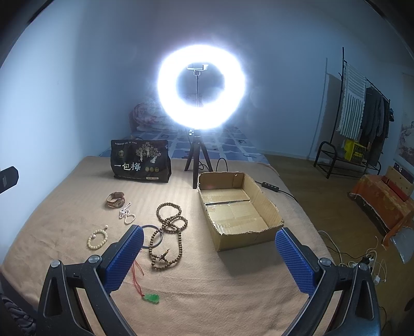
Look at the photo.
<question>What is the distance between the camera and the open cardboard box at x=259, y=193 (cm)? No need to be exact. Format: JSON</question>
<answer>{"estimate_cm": 46}</answer>
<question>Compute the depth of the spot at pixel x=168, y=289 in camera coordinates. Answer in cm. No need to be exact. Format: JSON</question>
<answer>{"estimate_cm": 24}</answer>
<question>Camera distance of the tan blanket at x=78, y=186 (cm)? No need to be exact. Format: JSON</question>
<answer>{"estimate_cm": 47}</answer>
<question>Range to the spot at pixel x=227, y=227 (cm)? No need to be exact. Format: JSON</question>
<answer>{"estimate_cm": 39}</answer>
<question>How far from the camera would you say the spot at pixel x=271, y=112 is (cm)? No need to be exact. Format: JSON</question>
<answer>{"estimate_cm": 168}</answer>
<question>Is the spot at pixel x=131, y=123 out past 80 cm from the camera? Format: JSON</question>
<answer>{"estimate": true}</answer>
